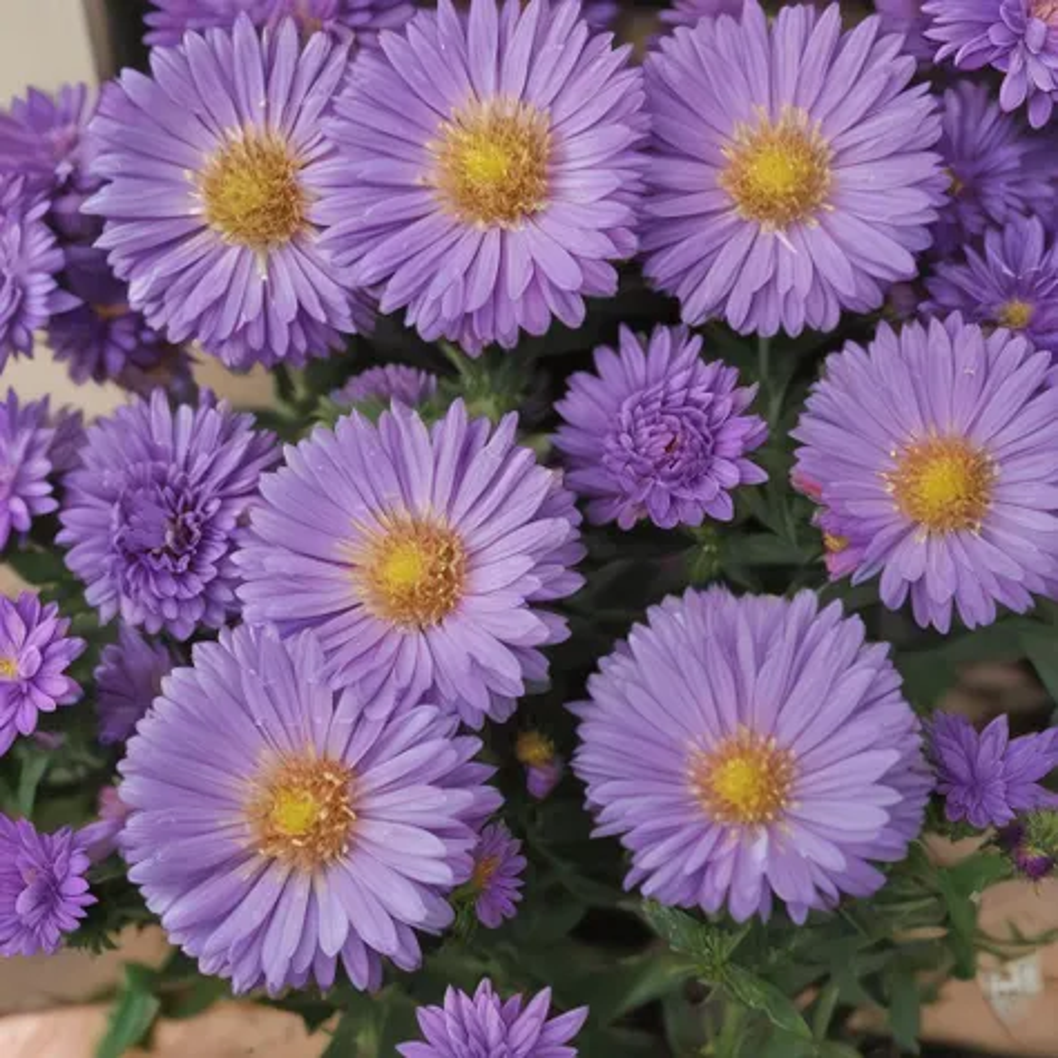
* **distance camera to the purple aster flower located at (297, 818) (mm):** 203
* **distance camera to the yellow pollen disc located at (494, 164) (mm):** 216
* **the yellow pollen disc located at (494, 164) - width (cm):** 1.2
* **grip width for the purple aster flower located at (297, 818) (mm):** 35
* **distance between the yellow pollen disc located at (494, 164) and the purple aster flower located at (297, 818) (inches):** 2.7
